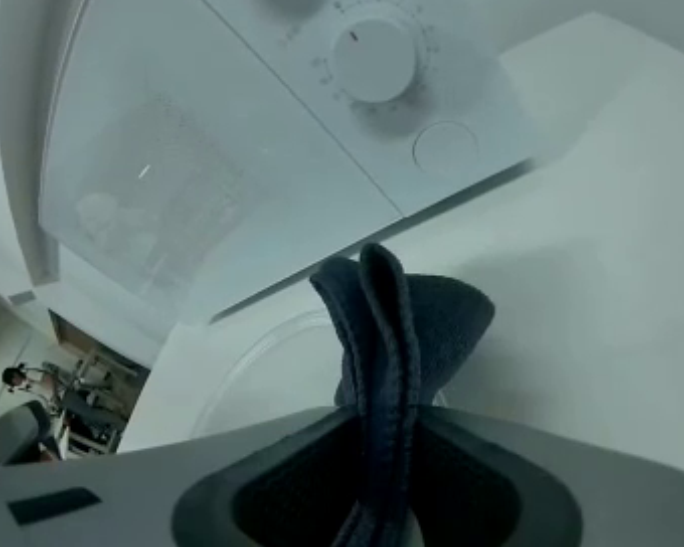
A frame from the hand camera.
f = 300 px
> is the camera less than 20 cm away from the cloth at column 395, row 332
Yes
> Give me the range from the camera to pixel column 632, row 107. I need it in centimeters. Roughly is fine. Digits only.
13
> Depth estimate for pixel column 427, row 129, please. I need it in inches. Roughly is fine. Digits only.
6
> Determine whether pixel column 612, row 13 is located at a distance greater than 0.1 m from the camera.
Yes
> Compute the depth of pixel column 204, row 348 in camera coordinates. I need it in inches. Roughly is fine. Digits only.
16
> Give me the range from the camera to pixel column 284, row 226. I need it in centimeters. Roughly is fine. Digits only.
23
